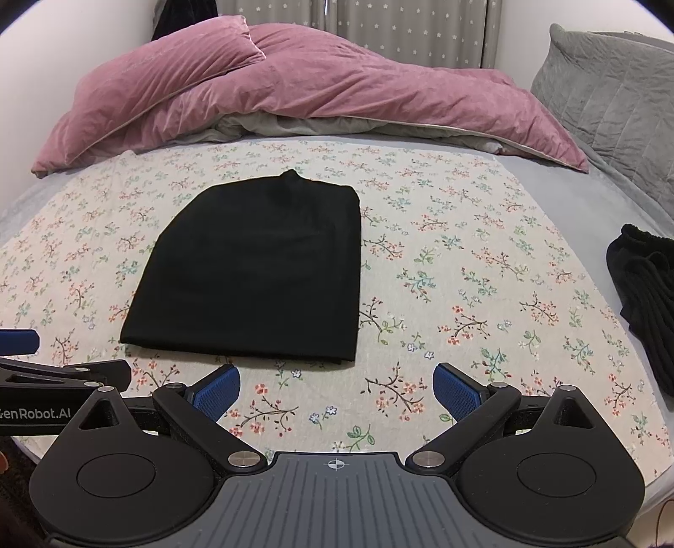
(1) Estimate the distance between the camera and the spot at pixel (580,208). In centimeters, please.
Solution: 55.2 cm.
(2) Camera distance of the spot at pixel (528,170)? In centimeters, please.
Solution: 66.7 cm.
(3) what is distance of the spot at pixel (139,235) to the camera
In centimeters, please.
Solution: 41.5 cm.
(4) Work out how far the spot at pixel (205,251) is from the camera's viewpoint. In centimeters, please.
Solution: 33.6 cm.
